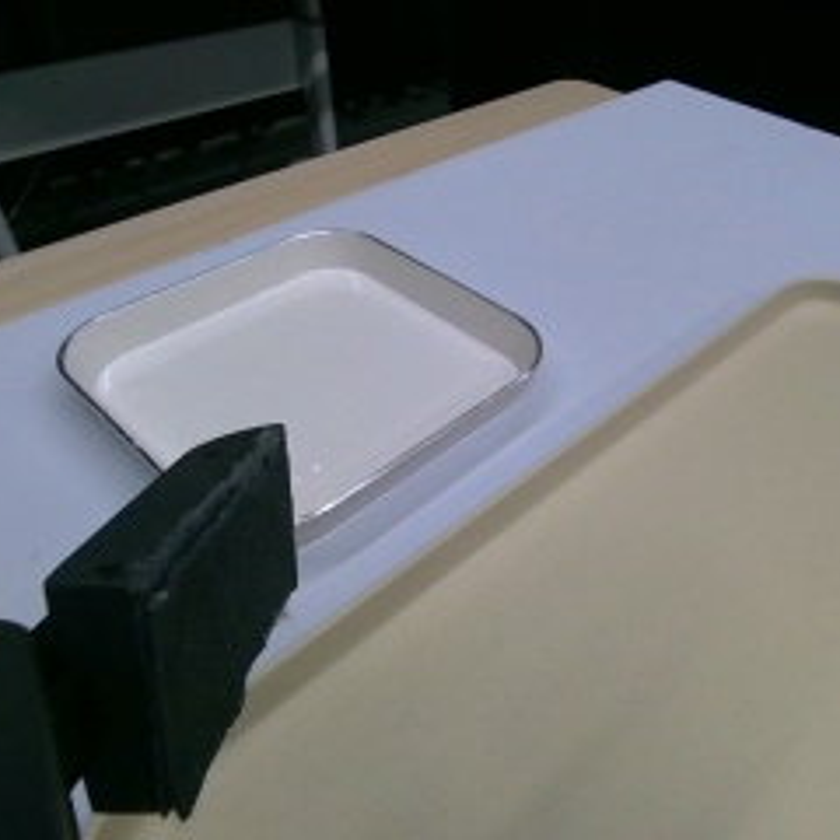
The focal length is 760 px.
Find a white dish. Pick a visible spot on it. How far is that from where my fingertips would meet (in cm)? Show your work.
Where the fingertips would meet: at (582, 470), depth ≈ 11.4 cm
White dish: at (323, 337), depth ≈ 34.2 cm
Forward = object depth - fingertip depth = 34.2 - 11.4 = 22.8 cm
Right of the fingertips ≈ -9.7 cm
Down from the fingertips ≈ -4.5 cm
Distance = sqrt(forward^2 + right^2 + down^2) = sqrt(22.8^2 + (-9.7)^2 + (-4.5)^2) = 25.2 cm
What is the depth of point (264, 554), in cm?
8.5
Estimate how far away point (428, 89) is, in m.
2.18
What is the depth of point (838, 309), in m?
0.37
